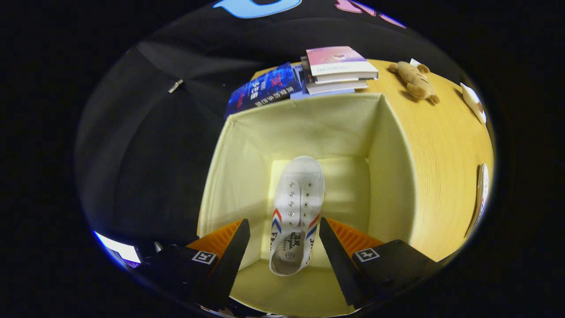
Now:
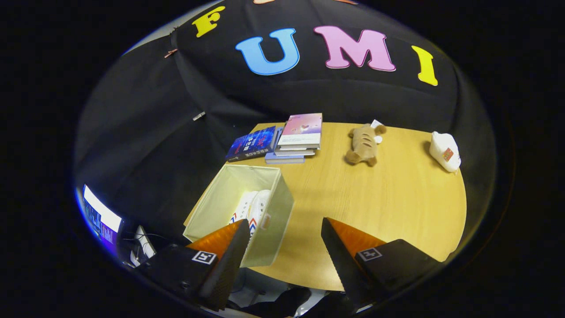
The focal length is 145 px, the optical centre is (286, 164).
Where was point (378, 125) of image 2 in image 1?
[419, 64]
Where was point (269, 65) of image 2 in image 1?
[261, 7]
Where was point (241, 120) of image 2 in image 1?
[232, 78]
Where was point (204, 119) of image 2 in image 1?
[183, 87]
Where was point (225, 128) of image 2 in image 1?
[214, 90]
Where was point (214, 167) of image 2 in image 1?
[213, 140]
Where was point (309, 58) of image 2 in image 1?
out of view
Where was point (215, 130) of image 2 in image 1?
[201, 95]
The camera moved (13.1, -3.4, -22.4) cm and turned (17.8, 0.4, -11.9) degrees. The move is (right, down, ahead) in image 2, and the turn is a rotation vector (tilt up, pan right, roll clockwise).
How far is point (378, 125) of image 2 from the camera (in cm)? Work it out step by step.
Match in image 1: (419, 64)
Lens distortion: too large to triangulate
Depth by eye ≈ 50.2 cm
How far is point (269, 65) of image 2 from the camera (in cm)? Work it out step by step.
Match in image 1: (261, 7)
Lens distortion: too large to triangulate
Depth by eye ≈ 59.8 cm
